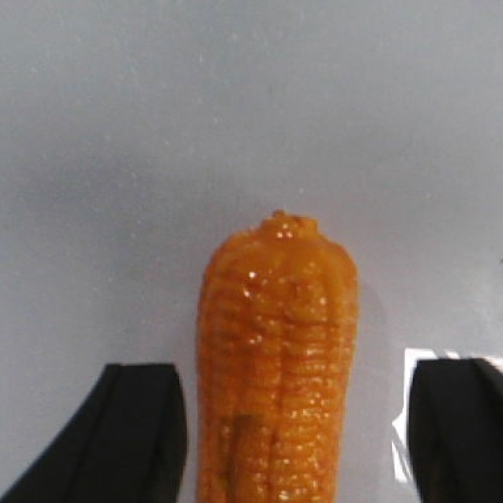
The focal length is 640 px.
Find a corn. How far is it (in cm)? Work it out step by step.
Position in the image: (276, 329)
Endpoints: (199, 386), (347, 388)
Apparent span = √((347 − 199)² + (388 − 386)²) = 148 px
Real span ≈ 3.9 cm
Depth = focal length × real span / apparent span = 640 × 3.9 / 148 = 16.9 cm
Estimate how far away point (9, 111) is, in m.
0.209
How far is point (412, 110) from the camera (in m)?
0.198
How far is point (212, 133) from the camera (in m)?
0.204
